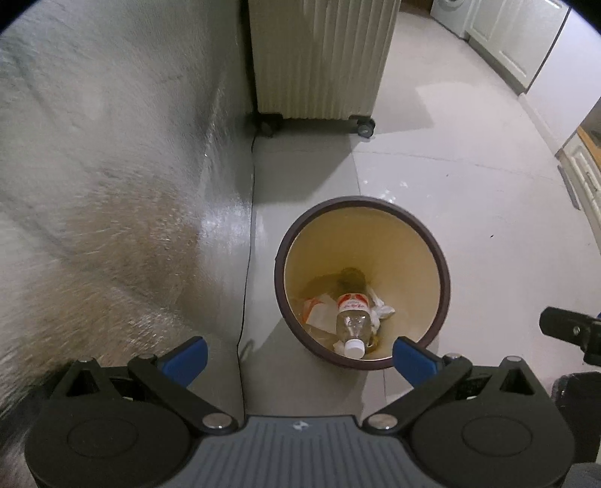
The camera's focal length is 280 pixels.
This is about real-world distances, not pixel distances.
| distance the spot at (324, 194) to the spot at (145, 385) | 694 millimetres |
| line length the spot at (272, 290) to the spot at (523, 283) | 729 millimetres |
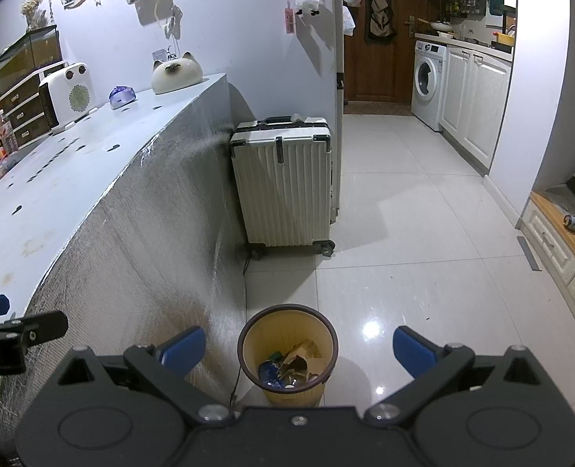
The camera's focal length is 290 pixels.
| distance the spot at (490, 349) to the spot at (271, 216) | 982 millimetres |
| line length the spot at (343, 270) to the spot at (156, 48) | 1193 millimetres |
